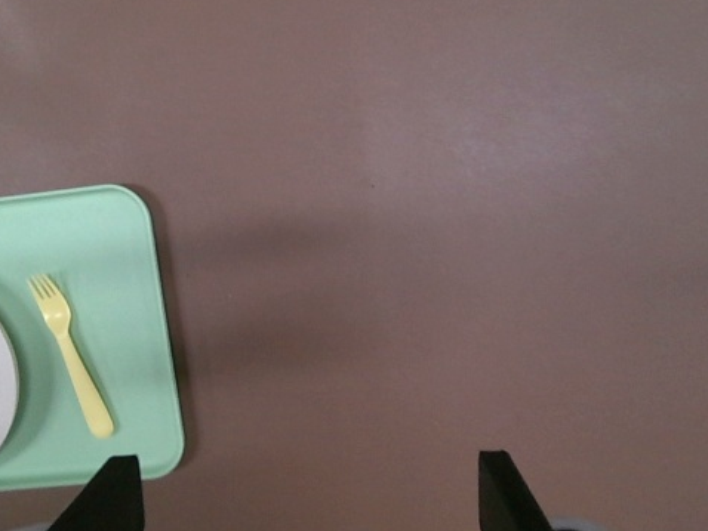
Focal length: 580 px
**How far into the scene is the surface at <323, 55>, counting from the camera? Tell me briefly.**
Estimated at 47.0 centimetres.

**Compute the depth of the fork at <73, 352> in camera coordinates. Tell me briefly.**
Maybe 51.2 centimetres.

**What distance separates the surface at <393, 292> from the camera? Tell me briefly.**
Close to 49.4 centimetres.

**what depth is the surface at <528, 379> at
Tell me briefly.**
49.8 centimetres or so.

**What's the depth to the surface at <430, 135>? Tell me briefly.**
Approximately 47.4 centimetres.

**How far from the camera would you say the surface at <182, 99> is? Tell me briefly.**
Approximately 48.0 centimetres.

**How far does the camera sit from the surface at <674, 129>? Tell me briefly.**
Its depth is about 46.3 centimetres.

**Let me check the distance from the fork at <73, 352> to the surface at <182, 99>. Tell me briefly.**
Best guess: 24.6 centimetres.

